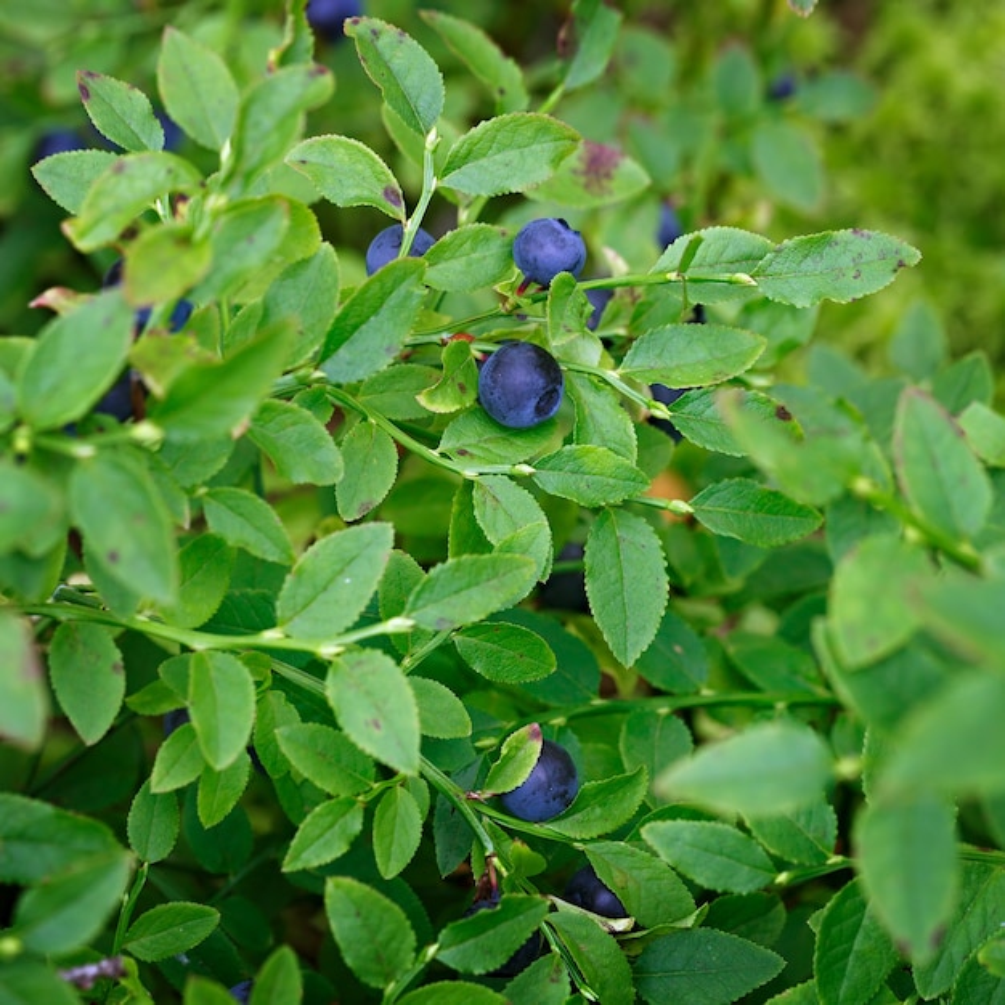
How far away from the viewer does the blueberry at [520, 384] sit? Use millimeters. Leave out the unit. -> 171
How far away from the viewer does the green leaf at [753, 771] sit? Use millimeters. Leave out the unit. -> 125
How far away from the viewer does the surface at [588, 10] sit? Use millimeters. Leave out the unit. -> 222
How far away from the viewer does the surface at [686, 851] sit? Use millimeters. Leave out the unit. -> 158
How far away from the viewer does the surface at [312, 747] sit? Use millimeters. Leave out the unit. -> 161
